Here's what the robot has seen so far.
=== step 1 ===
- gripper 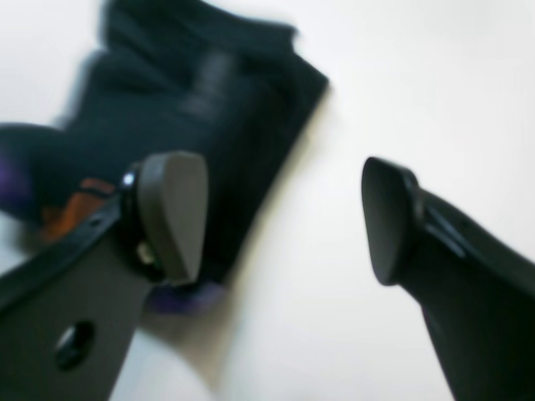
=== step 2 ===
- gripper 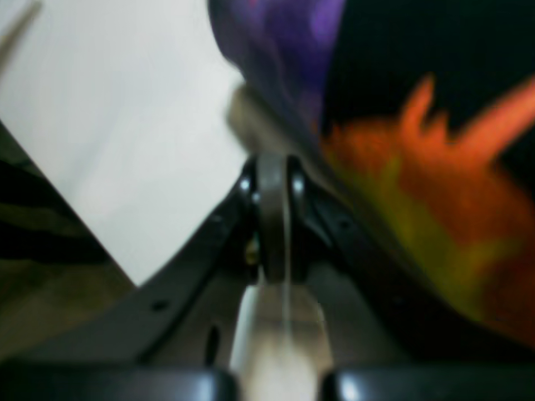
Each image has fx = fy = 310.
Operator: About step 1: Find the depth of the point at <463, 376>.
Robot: Somewhere near 6.6 centimeters.
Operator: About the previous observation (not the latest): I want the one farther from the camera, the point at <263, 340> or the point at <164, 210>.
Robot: That would be the point at <263, 340>.
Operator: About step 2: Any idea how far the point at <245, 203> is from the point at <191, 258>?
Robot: Looks like 2.7 centimeters.
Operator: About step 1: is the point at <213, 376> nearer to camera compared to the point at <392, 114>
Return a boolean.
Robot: true
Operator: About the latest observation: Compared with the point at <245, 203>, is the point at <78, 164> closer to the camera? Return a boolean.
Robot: false
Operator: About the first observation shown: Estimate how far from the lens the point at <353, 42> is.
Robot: Roughly 26.3 centimeters.
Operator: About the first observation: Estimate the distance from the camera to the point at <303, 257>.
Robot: It's about 20.6 centimeters away.
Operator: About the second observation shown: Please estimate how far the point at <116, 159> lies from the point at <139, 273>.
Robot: Just about 6.6 centimeters.
